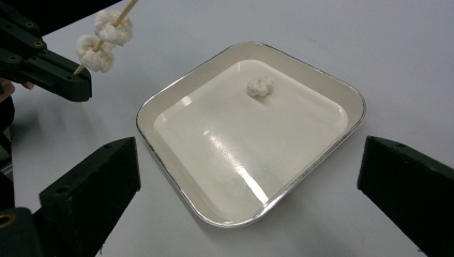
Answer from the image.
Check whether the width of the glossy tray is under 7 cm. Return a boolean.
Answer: False
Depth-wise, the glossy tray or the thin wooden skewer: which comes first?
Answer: The thin wooden skewer
